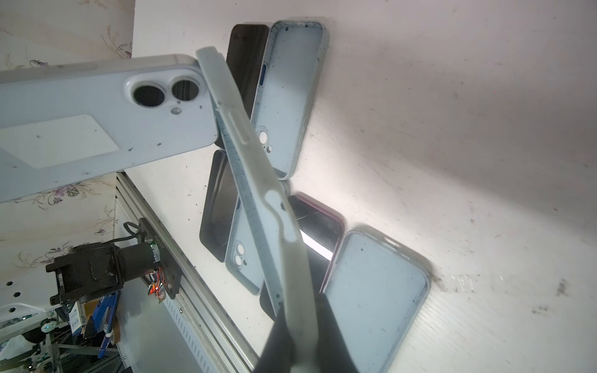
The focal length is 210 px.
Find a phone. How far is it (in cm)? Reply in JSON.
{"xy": [96, 118], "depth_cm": 11.2}
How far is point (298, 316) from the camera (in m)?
0.069
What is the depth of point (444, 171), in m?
0.154
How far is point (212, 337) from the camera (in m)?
0.357
